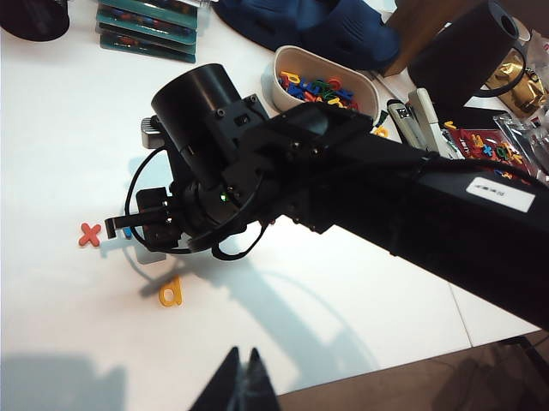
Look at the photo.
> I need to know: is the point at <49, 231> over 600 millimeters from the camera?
no
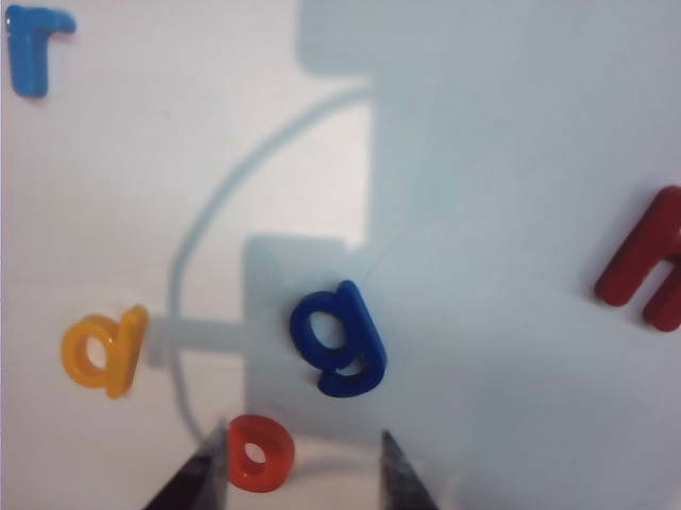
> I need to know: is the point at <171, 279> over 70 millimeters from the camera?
yes
